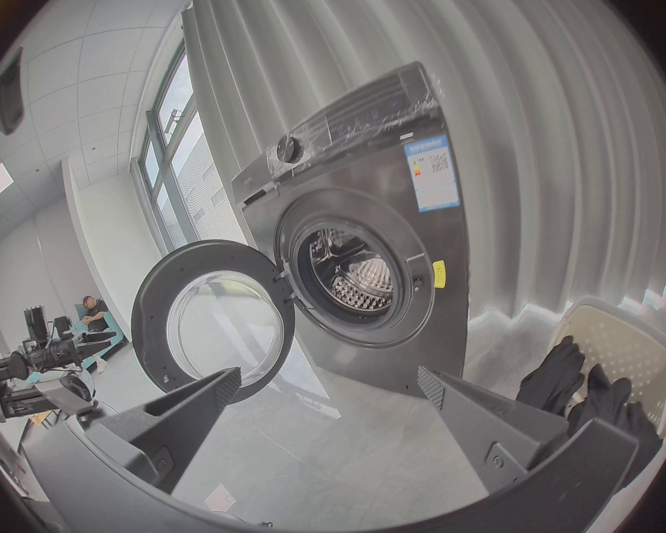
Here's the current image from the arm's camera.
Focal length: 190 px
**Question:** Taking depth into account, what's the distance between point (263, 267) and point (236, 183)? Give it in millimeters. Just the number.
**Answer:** 277

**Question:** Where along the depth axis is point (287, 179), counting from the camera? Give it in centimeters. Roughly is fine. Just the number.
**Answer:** 41

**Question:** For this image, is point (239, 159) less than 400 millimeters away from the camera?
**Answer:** no

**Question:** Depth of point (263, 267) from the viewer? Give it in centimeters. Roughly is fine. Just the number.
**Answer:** 53

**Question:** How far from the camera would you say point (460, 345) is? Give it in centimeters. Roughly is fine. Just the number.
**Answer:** 37

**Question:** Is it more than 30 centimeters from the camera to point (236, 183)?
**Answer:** yes

